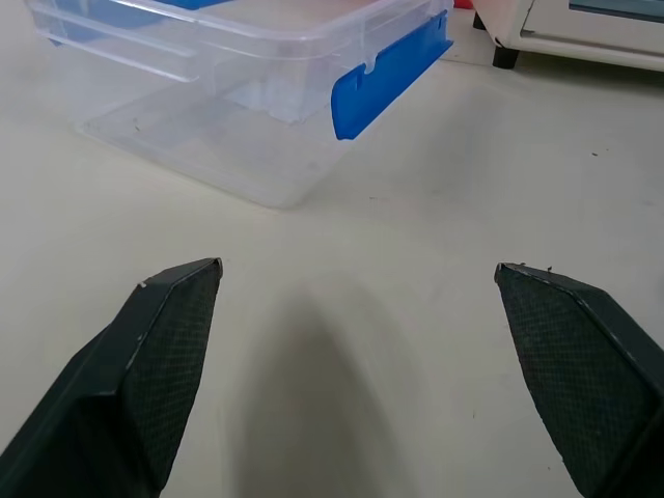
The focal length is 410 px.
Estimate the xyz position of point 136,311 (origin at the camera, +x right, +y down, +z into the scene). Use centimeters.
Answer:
(-3.2, 1.0, 6.7)

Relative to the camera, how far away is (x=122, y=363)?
0.058 metres

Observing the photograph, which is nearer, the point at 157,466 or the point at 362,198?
the point at 157,466

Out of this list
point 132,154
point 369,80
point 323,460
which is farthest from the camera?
point 132,154

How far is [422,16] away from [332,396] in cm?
17.9

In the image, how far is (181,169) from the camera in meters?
0.193

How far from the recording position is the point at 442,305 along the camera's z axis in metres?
0.144

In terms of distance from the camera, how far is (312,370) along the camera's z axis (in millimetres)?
121

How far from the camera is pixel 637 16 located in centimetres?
27.8

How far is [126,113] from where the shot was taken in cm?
22.2

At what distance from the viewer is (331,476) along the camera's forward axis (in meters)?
0.100

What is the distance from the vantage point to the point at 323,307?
0.140 metres

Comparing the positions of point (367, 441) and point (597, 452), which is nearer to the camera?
point (597, 452)

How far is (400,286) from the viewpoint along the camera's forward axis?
0.489 feet

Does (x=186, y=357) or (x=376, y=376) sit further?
(x=376, y=376)

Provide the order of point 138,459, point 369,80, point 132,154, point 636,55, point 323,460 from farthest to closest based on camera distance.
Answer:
point 636,55
point 132,154
point 369,80
point 323,460
point 138,459

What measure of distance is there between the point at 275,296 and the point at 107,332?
7.9 cm

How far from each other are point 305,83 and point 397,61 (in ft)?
0.199

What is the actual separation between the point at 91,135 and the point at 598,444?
0.241m

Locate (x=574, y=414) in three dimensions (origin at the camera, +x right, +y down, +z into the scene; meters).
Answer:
(0.042, 0.029, 0.071)

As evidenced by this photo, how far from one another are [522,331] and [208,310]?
70 mm

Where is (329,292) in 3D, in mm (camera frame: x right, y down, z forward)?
(-1, 15, 145)

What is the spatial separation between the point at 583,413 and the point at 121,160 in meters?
0.207
